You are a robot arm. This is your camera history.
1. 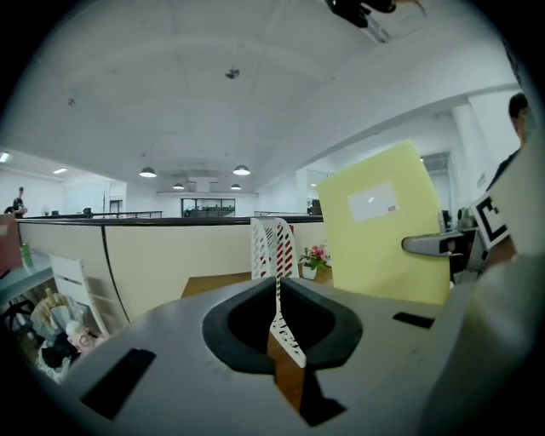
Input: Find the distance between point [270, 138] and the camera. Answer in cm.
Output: 367.9 centimetres.
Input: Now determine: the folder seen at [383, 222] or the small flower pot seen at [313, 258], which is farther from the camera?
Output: The small flower pot.
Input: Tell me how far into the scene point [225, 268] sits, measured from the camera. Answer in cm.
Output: 60.2 centimetres.
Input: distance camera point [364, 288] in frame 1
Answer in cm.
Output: 19.7 centimetres.
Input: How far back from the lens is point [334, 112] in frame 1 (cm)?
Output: 177.6 centimetres.
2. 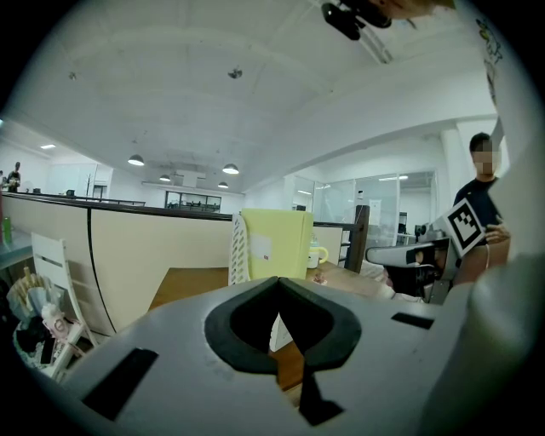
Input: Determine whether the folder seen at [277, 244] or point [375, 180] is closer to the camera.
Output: The folder seen at [277, 244].
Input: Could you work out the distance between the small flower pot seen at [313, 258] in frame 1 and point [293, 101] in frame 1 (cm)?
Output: 343.5 centimetres.
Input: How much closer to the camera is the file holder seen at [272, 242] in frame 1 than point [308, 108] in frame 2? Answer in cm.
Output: 200.6 centimetres.
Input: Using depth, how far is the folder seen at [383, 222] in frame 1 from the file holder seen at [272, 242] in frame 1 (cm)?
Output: 29.6 centimetres.
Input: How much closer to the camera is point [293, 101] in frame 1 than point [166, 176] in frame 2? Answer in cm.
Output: 211.2 centimetres.
